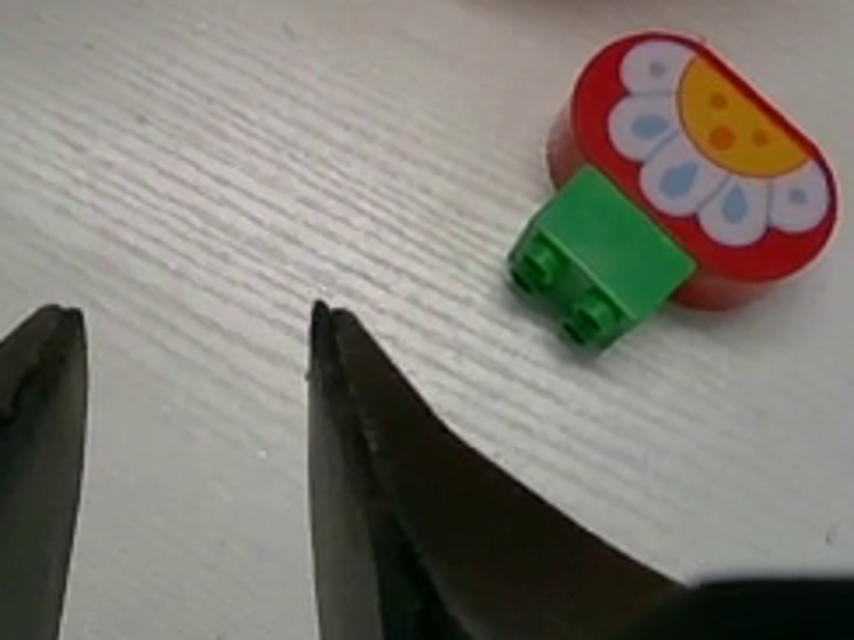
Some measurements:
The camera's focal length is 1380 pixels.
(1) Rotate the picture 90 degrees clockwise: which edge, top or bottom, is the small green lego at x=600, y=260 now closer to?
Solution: bottom
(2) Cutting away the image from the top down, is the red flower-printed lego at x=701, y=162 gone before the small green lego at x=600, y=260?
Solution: yes
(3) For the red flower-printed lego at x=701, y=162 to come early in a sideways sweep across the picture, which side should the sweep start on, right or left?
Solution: right
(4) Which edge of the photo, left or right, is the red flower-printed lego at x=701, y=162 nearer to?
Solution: right
